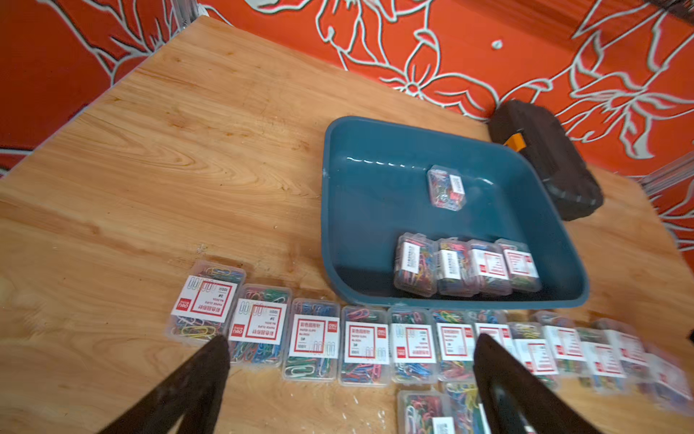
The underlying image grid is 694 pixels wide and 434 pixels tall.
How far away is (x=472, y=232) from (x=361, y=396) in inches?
10.79

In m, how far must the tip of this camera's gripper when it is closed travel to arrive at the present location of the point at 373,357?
0.179

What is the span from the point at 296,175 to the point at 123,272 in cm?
22.0

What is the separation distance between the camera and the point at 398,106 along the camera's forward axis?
51.9 centimetres

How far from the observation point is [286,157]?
37.6 centimetres

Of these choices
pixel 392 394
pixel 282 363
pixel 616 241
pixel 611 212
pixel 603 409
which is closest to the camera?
pixel 282 363

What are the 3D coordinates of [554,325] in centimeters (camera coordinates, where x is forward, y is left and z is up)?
(32.6, -27.3, -14.6)

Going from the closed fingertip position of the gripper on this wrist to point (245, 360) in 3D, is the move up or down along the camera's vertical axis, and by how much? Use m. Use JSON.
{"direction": "down", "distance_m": 0.079}

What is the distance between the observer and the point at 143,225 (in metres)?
0.277

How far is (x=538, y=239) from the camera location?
1.246 feet

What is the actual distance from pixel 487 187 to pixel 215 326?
0.462m

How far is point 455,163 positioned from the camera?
42.7cm

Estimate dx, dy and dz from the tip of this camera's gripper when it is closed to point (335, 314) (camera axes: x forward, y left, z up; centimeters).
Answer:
(16.6, 1.7, -5.4)

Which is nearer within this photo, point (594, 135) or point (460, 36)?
point (460, 36)

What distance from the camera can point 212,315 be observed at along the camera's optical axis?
0.754 ft

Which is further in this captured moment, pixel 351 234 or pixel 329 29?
pixel 329 29

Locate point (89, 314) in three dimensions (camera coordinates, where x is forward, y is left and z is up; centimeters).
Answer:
(22.7, 24.6, -9.2)

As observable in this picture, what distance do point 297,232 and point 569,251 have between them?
0.373 m

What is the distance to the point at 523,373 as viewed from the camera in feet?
0.241

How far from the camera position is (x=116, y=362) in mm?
216

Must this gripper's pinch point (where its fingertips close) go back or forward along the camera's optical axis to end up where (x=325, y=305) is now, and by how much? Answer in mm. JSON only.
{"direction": "forward", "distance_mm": 169}

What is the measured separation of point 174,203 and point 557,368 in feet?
1.647

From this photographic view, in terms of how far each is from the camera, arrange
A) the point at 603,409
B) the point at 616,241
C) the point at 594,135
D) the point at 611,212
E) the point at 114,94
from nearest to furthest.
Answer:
the point at 603,409 → the point at 114,94 → the point at 616,241 → the point at 611,212 → the point at 594,135

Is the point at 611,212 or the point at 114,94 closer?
the point at 114,94

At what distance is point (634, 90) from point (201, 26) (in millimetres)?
905

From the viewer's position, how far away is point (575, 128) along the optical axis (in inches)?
23.41

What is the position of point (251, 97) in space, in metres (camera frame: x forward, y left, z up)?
(0.419, 0.171, 0.181)
